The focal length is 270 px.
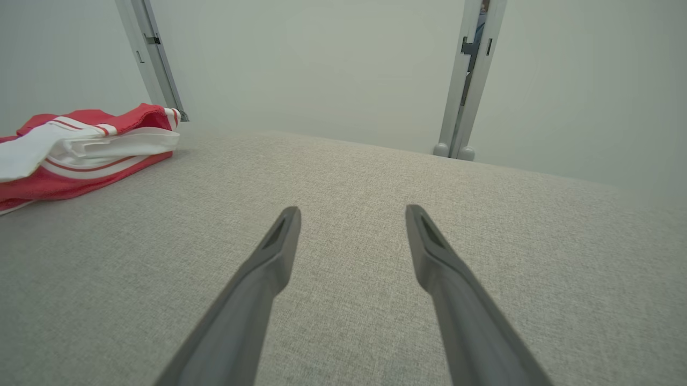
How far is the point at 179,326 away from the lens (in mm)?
179

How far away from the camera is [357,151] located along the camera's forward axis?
0.408m

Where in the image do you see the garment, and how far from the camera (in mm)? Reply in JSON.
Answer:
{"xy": [81, 145], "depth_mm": 288}

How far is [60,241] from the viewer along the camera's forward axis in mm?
248

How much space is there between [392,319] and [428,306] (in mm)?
28

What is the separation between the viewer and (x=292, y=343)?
0.548 feet

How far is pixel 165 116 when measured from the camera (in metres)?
0.348

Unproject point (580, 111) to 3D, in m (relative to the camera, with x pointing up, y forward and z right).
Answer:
(0.186, 0.583, 0.542)

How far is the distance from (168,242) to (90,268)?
6.5 centimetres

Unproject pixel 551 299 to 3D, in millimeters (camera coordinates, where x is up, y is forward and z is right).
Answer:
(-77, 187, 151)

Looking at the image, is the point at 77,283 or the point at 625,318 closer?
the point at 625,318

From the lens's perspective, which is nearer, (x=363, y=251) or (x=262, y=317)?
(x=262, y=317)

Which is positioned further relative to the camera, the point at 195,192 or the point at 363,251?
the point at 195,192

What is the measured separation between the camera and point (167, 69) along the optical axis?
37.46 inches

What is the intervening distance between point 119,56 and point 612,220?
1.180 meters

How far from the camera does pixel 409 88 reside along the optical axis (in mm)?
700

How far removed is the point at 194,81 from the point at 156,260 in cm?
92.8

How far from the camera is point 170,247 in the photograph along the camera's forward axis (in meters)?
0.235
